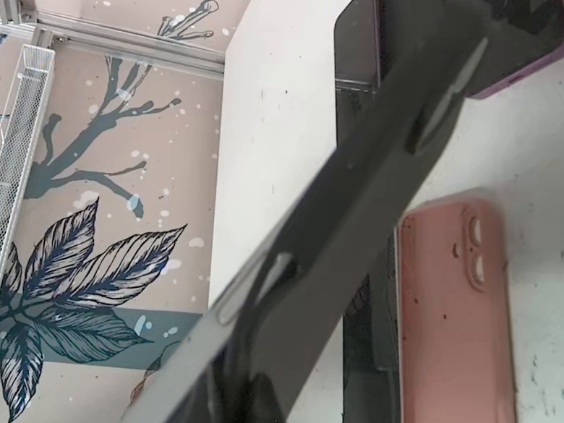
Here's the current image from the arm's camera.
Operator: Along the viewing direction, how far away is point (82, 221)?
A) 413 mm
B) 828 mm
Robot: B)
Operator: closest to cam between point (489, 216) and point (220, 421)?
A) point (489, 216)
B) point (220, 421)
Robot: B)
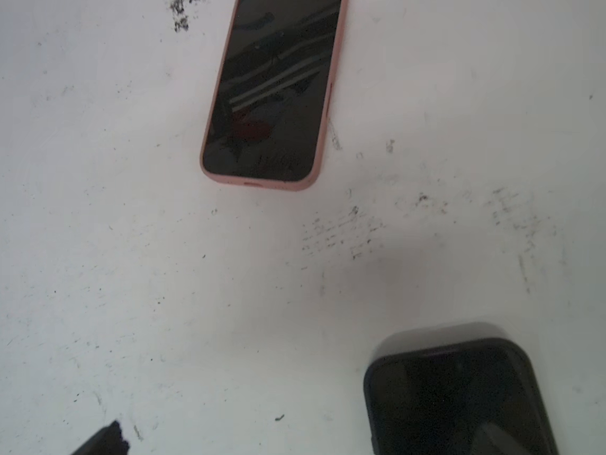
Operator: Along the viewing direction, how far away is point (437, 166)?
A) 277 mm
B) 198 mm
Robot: B)
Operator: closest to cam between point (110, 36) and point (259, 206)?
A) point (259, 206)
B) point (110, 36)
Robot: A)
